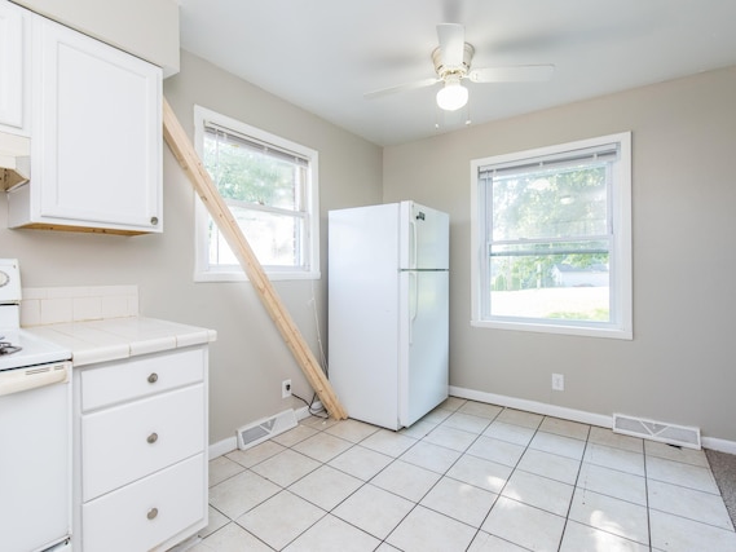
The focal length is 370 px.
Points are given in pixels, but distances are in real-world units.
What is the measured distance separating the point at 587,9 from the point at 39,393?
9.07ft

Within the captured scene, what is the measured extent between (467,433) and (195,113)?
110 inches

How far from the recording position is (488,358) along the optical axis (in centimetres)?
328

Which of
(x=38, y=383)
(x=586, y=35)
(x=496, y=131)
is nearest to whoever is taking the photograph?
(x=38, y=383)

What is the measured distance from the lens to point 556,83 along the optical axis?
8.49ft

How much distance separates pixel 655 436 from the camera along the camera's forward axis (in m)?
2.58

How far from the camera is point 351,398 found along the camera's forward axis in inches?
116

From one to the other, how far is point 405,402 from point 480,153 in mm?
2212

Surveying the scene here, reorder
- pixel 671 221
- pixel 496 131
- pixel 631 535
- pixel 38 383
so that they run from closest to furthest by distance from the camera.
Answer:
1. pixel 38 383
2. pixel 631 535
3. pixel 671 221
4. pixel 496 131

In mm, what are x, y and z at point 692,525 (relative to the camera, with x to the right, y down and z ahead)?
(1483, 1141, 1723)

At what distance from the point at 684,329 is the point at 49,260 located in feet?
12.1

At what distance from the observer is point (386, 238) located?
8.97ft

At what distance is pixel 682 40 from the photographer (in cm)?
211

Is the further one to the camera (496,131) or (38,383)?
(496,131)

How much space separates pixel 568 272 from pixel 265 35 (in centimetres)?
271

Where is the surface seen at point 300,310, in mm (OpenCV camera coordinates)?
(-538, 280, 2976)

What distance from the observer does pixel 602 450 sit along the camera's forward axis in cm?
244

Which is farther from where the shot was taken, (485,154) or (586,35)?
(485,154)

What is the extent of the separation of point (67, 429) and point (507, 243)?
309cm

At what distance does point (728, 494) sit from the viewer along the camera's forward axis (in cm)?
195

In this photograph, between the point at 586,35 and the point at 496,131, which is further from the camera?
the point at 496,131

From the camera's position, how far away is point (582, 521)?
175cm

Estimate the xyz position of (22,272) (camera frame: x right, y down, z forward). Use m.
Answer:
(-1.49, -0.02, 1.59)
